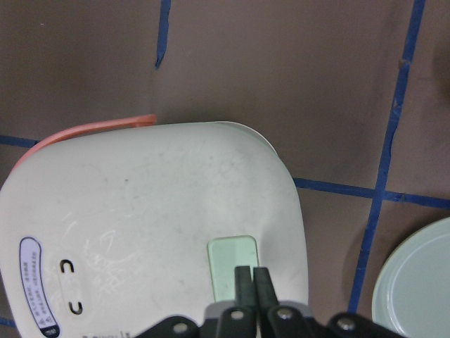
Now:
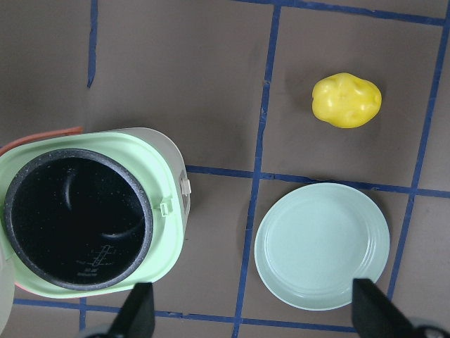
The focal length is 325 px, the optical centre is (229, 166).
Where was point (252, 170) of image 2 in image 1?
[373, 186]
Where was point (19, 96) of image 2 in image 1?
[70, 77]
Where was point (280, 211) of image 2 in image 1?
[413, 248]
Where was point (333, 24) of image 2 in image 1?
out of view
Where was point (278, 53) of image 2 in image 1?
[426, 20]
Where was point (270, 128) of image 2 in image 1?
[405, 129]
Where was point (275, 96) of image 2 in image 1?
[416, 82]
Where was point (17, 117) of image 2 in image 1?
[66, 104]
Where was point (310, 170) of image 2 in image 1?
out of view
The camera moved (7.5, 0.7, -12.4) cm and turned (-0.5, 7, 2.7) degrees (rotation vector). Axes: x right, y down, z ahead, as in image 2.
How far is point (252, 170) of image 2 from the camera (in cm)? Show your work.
In image 1: (373, 186)
Lens distortion: small
Corrected for the turn = (373, 186) rotated by (0.5, -7, -2.7) degrees = (328, 177)
Parallax in x = 328 - 252 = 76 px
Pixels from centre = 328 - 229 = 99 px
Depth = (focal length * move right - pixels from centre * move ahead) / parallax = (325 * 7.5 - 99 * (-12.4)) / 76 = (2437.5 - (-1227.6)) / 76 = 3665.1 / 76 = 48.2 cm
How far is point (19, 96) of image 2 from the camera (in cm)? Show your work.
In image 1: (70, 77)
Lens distortion: small
Corrected for the turn = (70, 77) rotated by (0.5, -7, -2.7) degrees = (12, 76)
Parallax in y = 76 - 96 = -20 px
Pixels from centre = 76 - 166 = -90 px
Depth = (focal length * move down - pixels from centre * move ahead) / parallax = (325 * 0.7 - (-90) * (-12.4)) / (-20) = (227.5 - 1116) / (-20) = -888.5 / (-20) = 44.4 cm
